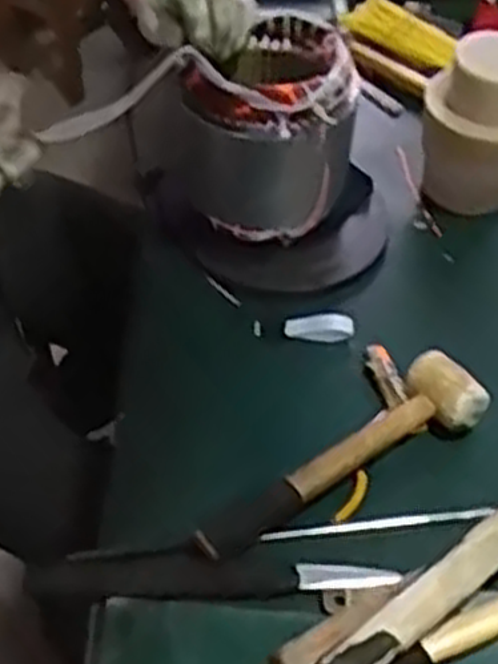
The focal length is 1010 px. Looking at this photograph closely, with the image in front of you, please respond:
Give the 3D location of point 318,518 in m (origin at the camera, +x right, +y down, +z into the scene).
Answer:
(0.054, 0.144, 0.778)

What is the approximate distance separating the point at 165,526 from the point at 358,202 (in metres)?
0.39

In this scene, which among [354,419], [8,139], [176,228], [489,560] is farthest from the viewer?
[176,228]

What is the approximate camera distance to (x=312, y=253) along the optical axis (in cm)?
95.1

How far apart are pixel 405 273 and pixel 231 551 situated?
0.34 m

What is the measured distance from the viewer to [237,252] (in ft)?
3.09

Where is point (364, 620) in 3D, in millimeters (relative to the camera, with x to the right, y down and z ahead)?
(78, 197, 684)

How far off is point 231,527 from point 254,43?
435 millimetres

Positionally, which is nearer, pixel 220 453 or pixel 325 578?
pixel 325 578

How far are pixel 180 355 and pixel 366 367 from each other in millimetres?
164

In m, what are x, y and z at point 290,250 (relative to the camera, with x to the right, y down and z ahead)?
(0.039, -0.075, 0.948)

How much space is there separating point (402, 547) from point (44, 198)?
0.64 metres

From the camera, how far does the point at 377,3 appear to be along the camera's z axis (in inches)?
45.89

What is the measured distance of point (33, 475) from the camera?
3.726 ft

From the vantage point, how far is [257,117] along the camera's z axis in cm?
85.7

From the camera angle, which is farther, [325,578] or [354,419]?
[354,419]

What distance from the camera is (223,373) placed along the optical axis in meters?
0.89

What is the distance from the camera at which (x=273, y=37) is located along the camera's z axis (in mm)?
923

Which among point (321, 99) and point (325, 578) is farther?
point (321, 99)

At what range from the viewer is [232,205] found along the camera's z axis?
939 mm

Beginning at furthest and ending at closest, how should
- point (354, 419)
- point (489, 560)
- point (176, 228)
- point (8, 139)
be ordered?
1. point (176, 228)
2. point (354, 419)
3. point (8, 139)
4. point (489, 560)

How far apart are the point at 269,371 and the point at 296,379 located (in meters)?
0.03

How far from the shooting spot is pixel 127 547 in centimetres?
78.3
